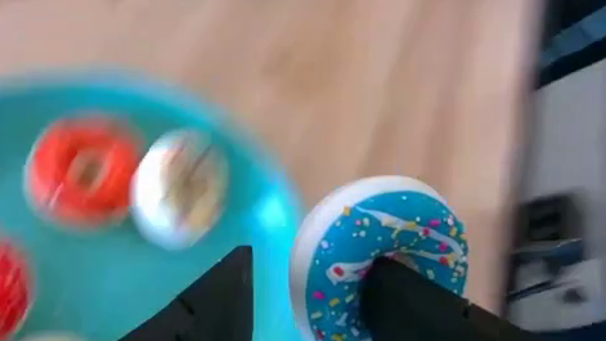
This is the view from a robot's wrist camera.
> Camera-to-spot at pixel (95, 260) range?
It's roughly 17.3 centimetres from the lens.
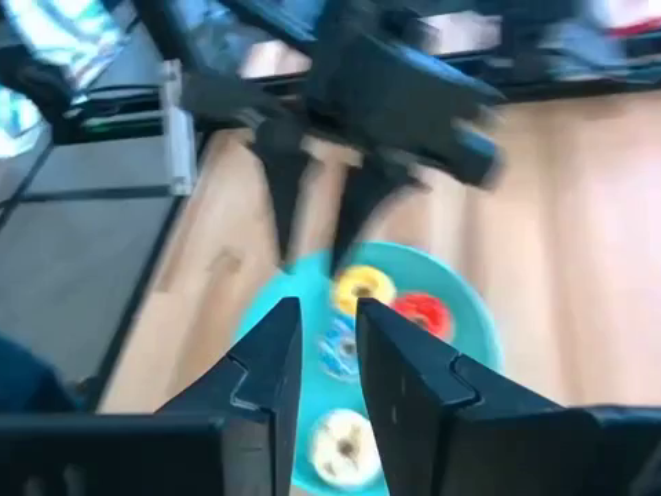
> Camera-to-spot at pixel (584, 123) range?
It's roughly 44.2 centimetres from the lens.
